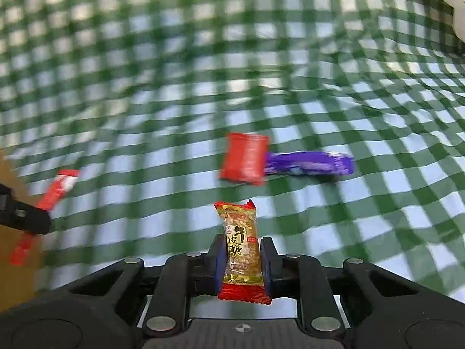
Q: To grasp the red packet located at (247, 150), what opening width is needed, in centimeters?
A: 5.1 centimeters
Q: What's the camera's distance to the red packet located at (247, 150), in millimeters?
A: 362 millimeters
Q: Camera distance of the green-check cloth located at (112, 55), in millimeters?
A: 466 millimeters
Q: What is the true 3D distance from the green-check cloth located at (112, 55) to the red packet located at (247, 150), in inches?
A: 13.6 inches
